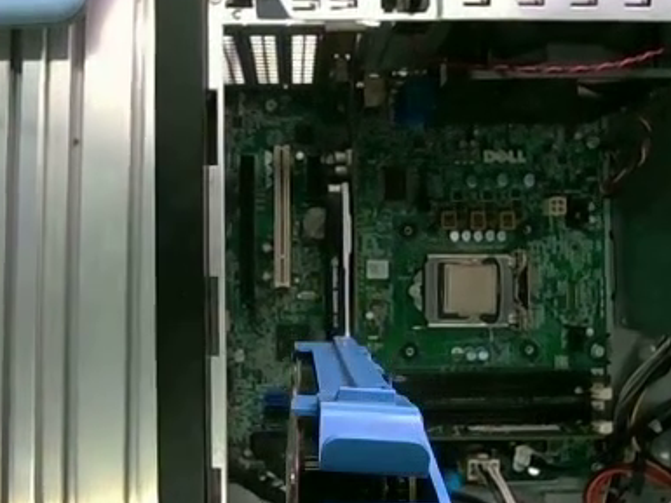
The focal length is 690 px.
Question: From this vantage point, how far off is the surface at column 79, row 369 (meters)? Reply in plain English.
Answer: Roughly 0.434 m from the viewpoint.

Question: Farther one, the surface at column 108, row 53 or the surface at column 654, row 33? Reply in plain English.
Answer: The surface at column 108, row 53 is further.

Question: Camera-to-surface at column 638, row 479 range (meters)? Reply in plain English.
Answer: I'd estimate 0.393 m.

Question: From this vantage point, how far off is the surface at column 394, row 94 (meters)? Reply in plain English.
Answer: Roughly 0.423 m from the viewpoint.

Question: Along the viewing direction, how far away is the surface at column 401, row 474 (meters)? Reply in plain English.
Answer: Approximately 0.110 m.

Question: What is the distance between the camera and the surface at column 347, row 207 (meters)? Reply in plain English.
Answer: Depth: 0.359 m.

